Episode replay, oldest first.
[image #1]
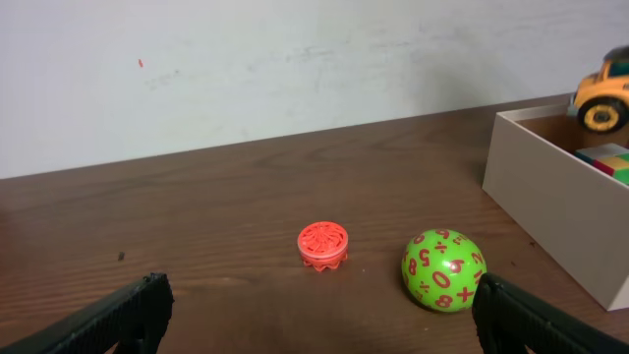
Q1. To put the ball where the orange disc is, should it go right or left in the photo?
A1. Left

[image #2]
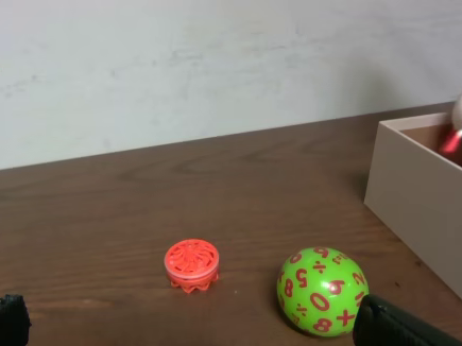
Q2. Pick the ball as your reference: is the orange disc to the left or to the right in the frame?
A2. Left

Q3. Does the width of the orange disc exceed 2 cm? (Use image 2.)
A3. Yes

